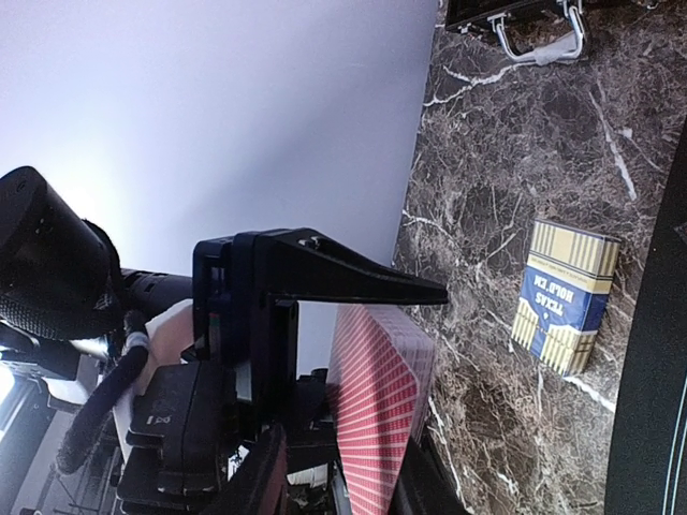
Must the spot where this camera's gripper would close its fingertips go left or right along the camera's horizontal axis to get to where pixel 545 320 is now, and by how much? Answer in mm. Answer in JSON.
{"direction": "right", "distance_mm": 140}

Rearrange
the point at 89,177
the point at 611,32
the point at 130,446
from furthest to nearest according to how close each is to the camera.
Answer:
the point at 89,177 → the point at 611,32 → the point at 130,446

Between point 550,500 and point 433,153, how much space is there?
0.402 m

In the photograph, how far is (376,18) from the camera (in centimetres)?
46.0

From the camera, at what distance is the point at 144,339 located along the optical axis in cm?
10.1

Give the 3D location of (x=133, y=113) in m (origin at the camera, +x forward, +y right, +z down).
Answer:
(0.469, -0.302, -0.219)

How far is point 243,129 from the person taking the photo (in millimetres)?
504

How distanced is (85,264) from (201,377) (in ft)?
0.270

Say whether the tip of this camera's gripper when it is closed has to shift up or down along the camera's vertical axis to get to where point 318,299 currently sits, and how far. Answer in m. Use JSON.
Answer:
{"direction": "up", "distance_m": 0.036}

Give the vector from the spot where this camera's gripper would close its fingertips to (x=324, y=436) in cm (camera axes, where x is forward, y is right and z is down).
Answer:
(5.7, -0.4, 2.7)

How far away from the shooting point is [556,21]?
21.2 centimetres

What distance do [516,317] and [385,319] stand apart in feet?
0.563

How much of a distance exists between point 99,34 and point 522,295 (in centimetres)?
63.9

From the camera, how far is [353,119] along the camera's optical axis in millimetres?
520

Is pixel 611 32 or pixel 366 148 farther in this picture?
pixel 366 148

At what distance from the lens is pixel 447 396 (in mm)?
370

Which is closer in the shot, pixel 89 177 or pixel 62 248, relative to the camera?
pixel 62 248

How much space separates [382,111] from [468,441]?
1.493ft

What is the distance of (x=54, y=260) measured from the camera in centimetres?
11.4

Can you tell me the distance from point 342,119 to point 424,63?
0.155 metres

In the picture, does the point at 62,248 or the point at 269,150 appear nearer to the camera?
the point at 62,248

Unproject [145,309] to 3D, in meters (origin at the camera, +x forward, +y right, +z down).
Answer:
(0.159, -0.090, 0.024)

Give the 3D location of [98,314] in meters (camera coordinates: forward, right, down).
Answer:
(0.141, -0.106, 0.026)

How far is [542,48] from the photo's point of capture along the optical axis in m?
0.220

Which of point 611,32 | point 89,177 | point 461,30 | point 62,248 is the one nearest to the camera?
point 62,248

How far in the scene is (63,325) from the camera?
127mm

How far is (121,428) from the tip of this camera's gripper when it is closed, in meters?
0.057
